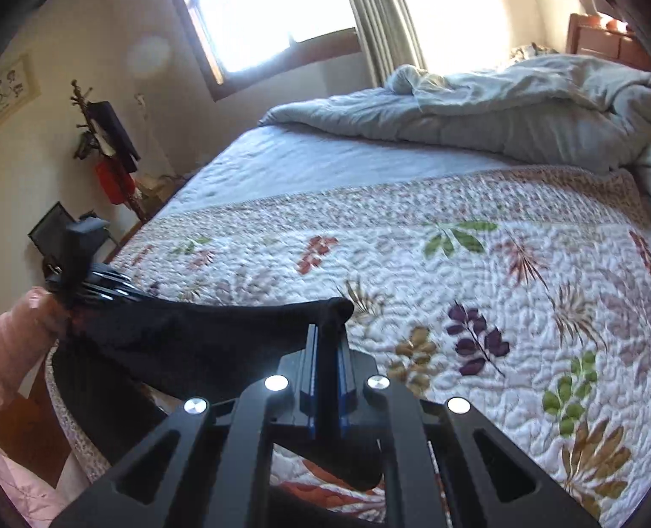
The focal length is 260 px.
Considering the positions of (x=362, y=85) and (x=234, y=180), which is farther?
(x=362, y=85)

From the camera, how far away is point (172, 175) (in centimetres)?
237.5

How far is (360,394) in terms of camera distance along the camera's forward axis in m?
0.074

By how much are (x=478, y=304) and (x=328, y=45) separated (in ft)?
6.294

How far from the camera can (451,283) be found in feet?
0.959

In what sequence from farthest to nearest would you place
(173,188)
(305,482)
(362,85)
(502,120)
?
(173,188) > (362,85) > (502,120) > (305,482)

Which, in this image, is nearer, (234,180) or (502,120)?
(502,120)

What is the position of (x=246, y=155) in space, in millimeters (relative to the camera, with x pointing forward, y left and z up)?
(1091, 363, 499)

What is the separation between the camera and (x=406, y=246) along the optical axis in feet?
1.217

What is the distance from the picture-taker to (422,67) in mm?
1181

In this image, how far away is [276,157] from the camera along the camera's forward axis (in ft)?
3.154

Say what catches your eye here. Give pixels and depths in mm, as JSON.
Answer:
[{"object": "rumpled grey duvet", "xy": [495, 114], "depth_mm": 422}]

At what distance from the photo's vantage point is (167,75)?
5.337 feet

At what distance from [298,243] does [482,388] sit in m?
0.369

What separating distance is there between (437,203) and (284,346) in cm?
38.8

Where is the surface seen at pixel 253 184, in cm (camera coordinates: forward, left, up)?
(82.9, 24.0, 26.9)

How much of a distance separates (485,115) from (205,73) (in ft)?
7.394

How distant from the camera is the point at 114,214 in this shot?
172.9cm
